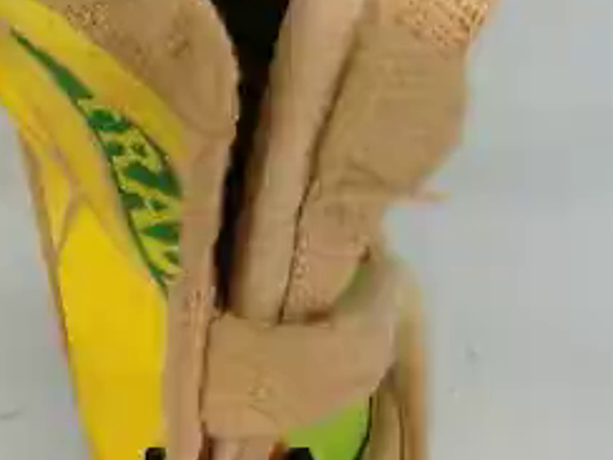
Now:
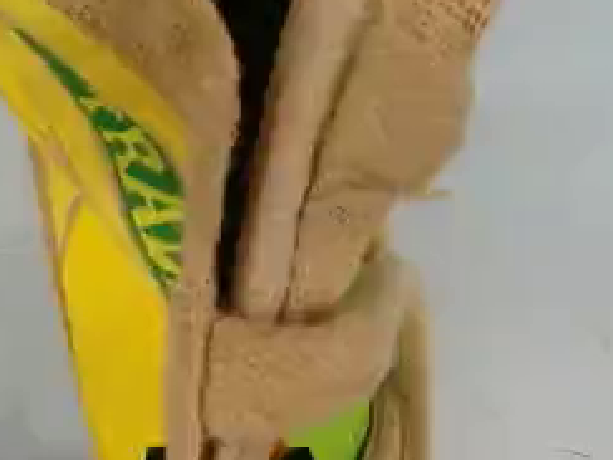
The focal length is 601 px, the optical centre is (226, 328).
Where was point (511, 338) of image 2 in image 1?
out of view
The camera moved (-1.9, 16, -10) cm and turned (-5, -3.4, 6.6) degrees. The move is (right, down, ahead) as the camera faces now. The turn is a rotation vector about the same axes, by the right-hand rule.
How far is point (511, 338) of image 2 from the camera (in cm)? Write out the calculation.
Same point in image 1: out of view, so can't triangulate
Estimated depth ≈ 65.2 cm
